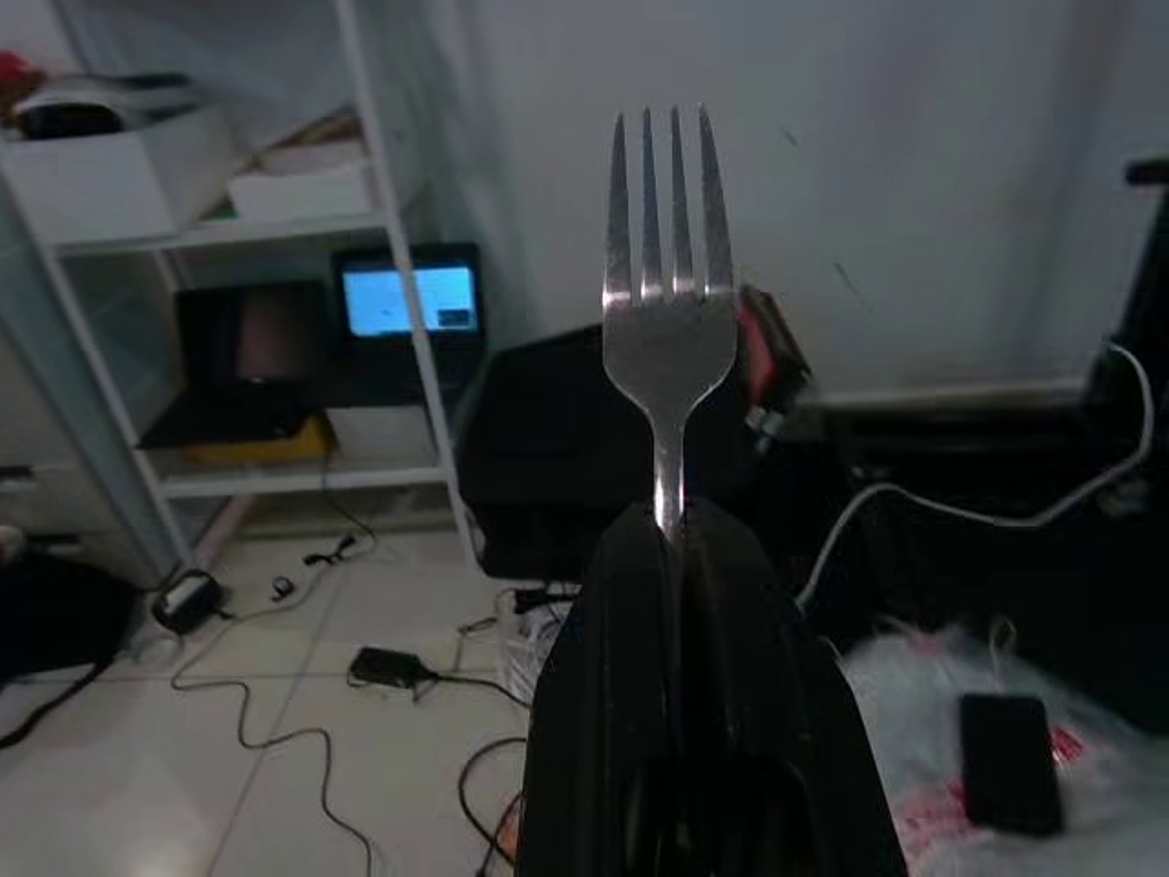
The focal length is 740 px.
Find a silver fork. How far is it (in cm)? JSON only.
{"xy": [667, 333], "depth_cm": 11.8}
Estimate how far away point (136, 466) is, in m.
1.233
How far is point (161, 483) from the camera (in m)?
1.211
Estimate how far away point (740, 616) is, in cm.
7.5
